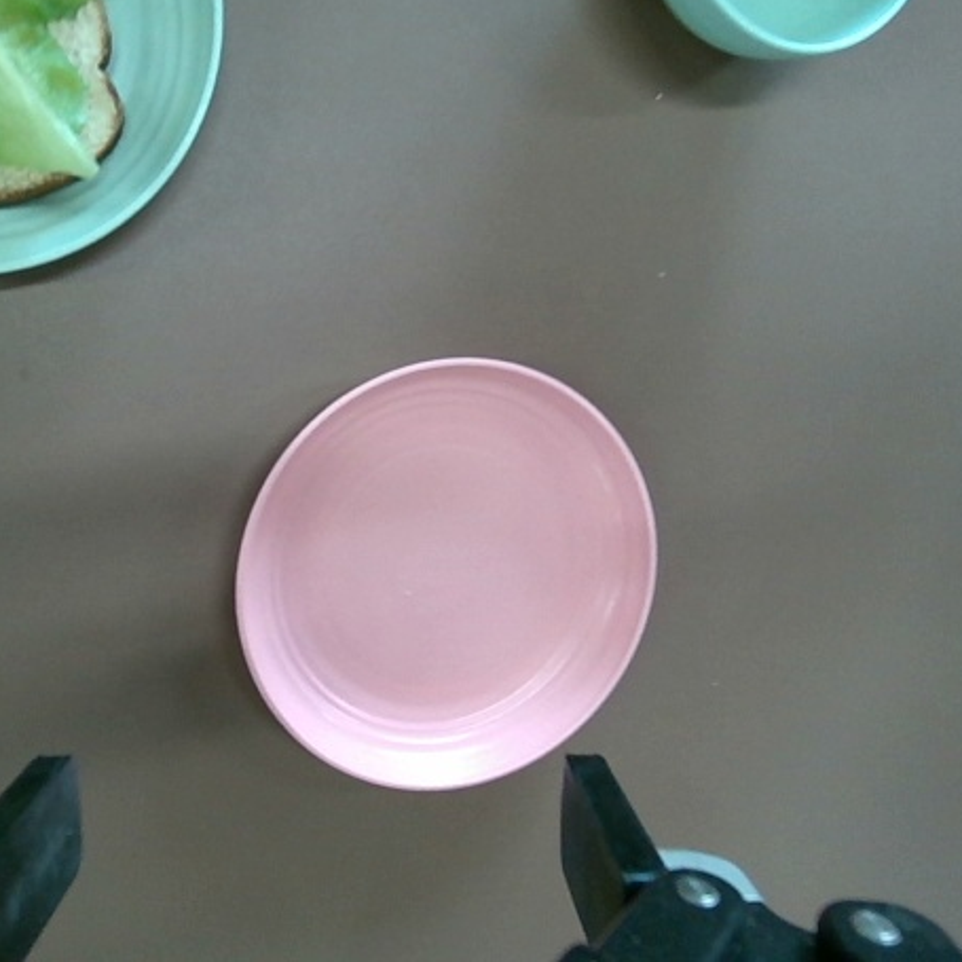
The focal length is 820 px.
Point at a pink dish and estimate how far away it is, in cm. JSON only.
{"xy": [447, 569], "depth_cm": 38.8}
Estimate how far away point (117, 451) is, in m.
0.34
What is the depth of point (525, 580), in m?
0.40
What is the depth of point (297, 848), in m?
0.39
